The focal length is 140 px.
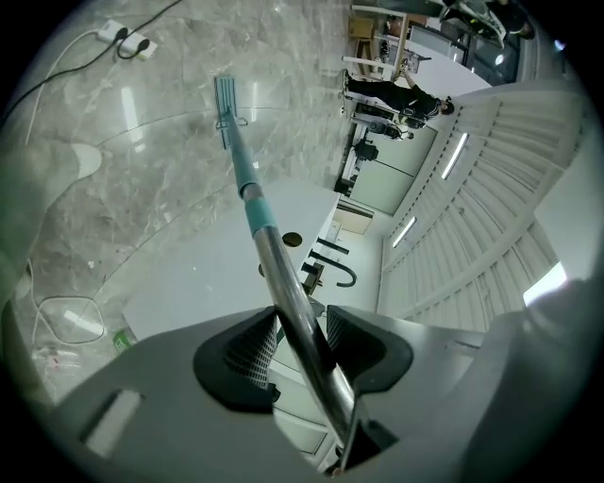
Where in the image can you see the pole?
(282, 284)

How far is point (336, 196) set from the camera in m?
1.103

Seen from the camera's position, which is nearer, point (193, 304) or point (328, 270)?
point (193, 304)

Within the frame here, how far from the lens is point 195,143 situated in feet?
1.446

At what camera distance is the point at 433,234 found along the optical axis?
8.959 ft

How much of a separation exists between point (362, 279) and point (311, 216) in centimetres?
414.5

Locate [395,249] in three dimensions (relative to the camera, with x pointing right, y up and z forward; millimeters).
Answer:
(3078, -291, 4205)

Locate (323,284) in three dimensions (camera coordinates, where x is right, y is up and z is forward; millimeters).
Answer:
(607, -1285, 4047)

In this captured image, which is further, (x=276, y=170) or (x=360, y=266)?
(x=360, y=266)

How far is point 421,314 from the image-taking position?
82.95 inches

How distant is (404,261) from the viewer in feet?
11.899

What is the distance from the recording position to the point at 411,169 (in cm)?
379.2

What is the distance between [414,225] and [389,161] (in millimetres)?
2289

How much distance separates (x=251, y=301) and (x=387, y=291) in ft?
14.788

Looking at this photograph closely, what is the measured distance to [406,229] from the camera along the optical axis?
3481 millimetres

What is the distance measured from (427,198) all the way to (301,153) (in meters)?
4.202

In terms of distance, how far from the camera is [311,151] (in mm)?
1631

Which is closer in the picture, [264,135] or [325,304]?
[264,135]
